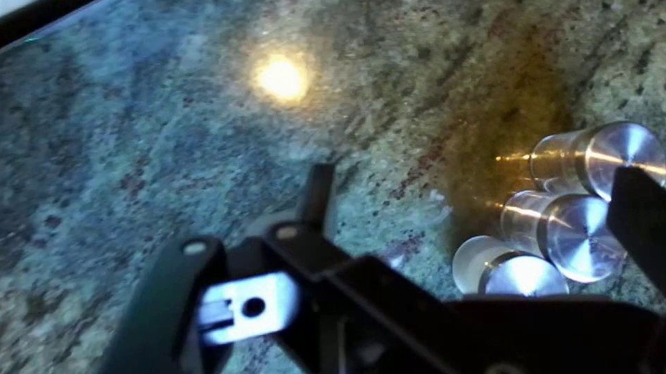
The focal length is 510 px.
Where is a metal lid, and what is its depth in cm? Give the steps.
Location: (586, 252)
Endpoints: (564, 196), (595, 280)
Apparent size = √((595 − 564)² + (280 − 196)²) = 90 px
True size ≈ 4.5 cm
Depth = focal length × true size / apparent size = 510 × 4.5 / 90 = 25.5 cm
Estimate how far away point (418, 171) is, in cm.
35.1
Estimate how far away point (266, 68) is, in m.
0.35
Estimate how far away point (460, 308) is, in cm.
9.3
